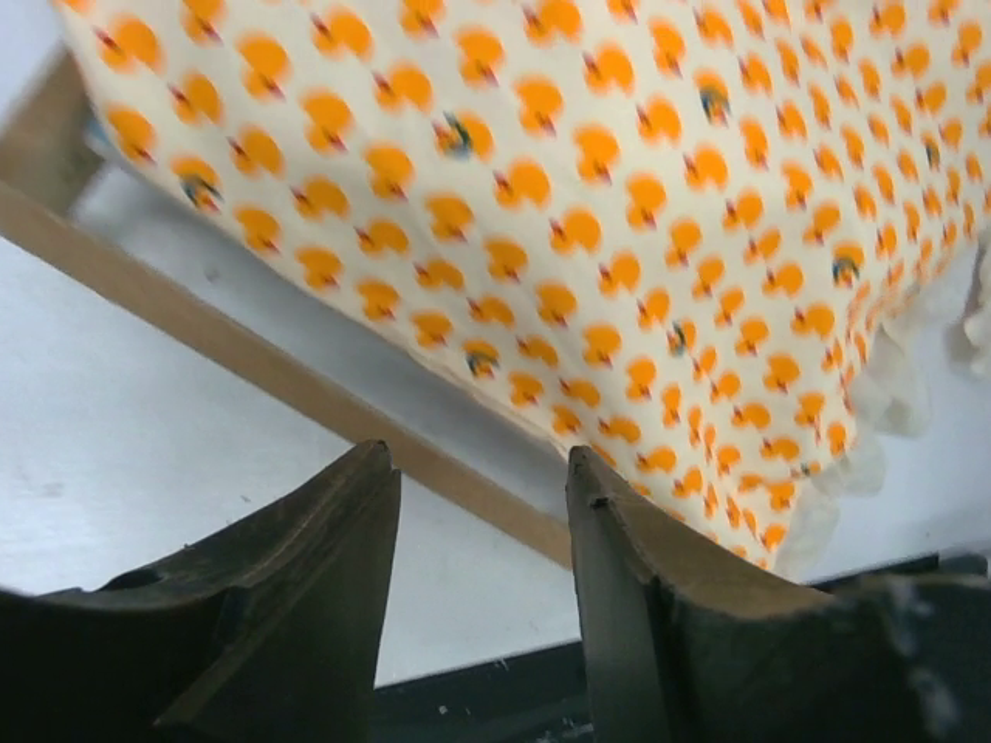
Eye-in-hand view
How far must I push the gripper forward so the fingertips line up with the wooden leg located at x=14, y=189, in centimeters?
Approximately 7.5 centimeters.
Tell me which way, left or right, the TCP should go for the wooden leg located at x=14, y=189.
The answer is left.
